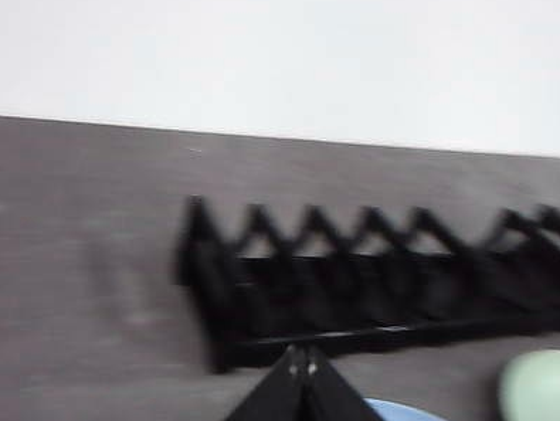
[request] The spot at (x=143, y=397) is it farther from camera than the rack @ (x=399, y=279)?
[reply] No
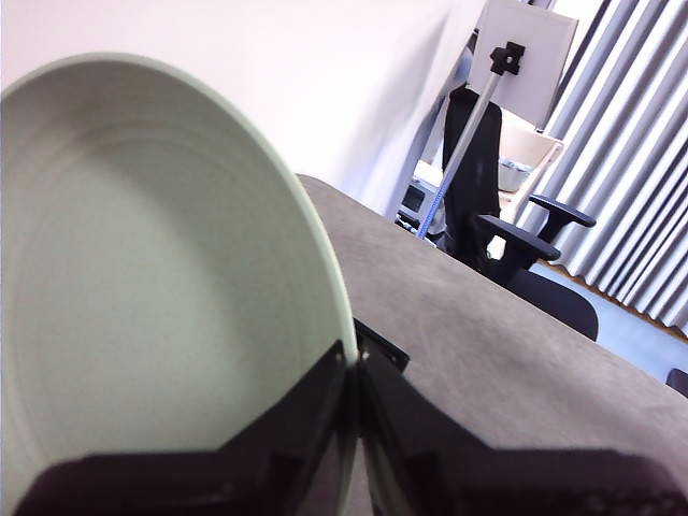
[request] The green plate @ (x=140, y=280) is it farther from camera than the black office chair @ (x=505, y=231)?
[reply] No
